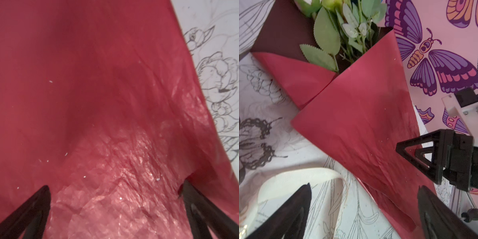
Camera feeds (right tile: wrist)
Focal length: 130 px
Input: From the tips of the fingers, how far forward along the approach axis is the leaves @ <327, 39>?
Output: 0.191 m
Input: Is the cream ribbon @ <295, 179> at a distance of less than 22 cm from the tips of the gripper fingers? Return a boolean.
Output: true
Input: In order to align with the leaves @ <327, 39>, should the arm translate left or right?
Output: left
